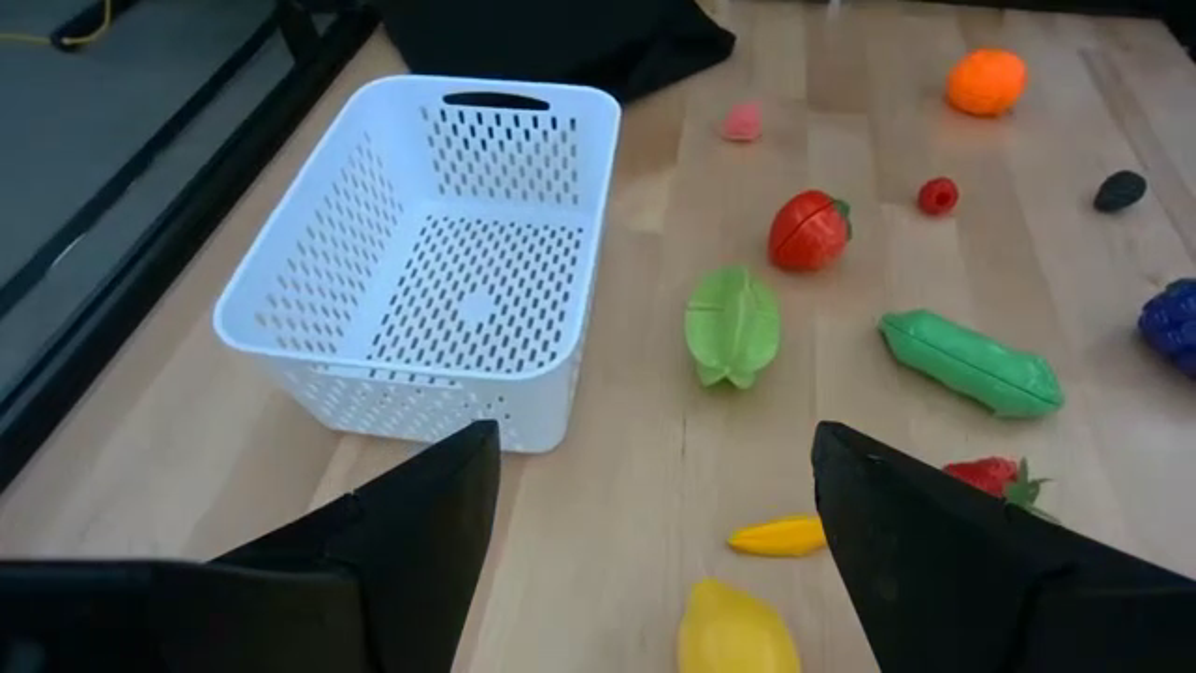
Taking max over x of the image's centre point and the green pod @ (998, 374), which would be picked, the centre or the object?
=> the object
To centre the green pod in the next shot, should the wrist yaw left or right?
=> right
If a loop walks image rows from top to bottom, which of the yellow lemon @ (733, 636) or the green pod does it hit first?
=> the green pod
